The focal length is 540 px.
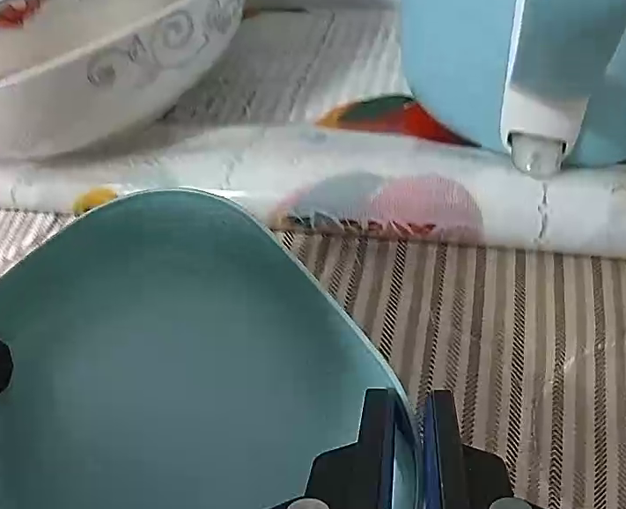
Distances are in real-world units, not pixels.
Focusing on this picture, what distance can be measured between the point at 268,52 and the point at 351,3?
0.246ft

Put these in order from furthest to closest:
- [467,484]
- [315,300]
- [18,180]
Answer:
[18,180]
[315,300]
[467,484]

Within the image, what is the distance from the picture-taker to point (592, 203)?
18.0cm

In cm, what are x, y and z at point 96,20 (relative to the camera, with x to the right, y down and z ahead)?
(-9.9, -10.1, 21.0)

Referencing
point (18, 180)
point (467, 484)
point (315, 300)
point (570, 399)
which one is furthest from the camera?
point (18, 180)

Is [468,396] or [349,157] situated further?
[349,157]

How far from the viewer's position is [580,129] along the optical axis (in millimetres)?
192

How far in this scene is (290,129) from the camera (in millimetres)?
252

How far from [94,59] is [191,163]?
0.203ft

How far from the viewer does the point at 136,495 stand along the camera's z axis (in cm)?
14.1

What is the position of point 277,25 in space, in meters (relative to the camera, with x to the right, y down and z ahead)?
(-0.027, -0.147, 0.329)

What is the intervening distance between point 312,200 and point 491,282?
76 mm

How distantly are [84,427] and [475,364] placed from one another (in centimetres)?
13.3

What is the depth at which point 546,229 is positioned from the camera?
0.185 m

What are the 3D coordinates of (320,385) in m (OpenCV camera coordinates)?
(0.002, 0.034, 0.139)

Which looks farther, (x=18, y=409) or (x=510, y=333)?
(x=510, y=333)

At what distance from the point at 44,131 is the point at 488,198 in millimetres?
192

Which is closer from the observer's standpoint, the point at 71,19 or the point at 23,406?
the point at 23,406

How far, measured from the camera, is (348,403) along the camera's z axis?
0.440 ft

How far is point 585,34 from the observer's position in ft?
0.399

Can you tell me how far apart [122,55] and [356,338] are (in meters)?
0.155

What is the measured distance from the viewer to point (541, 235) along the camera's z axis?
18.7 cm

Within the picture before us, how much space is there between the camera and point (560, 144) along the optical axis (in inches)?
7.68
